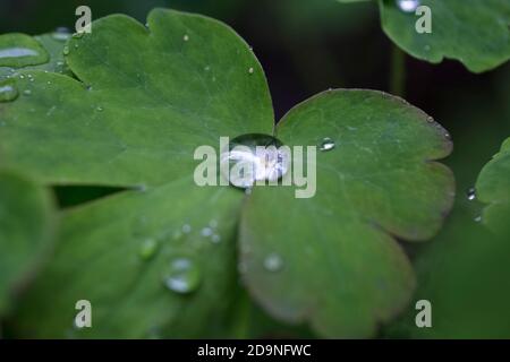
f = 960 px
How far back from the lens is the green leaf @ (347, 213)?
roughly 8.1 centimeters
Let me know the depth of the tiny water bead @ (254, 160).
roughly 8.6 centimeters
What's the z-distance of the surface at (384, 212) from the camera?
roughly 8.1 centimeters
What's the camera depth reading for the surface at (69, 240)?
roughly 7.7 centimeters
If I'm looking through this camera, how far away is the surface at (162, 194)?
roughly 8.1 centimeters
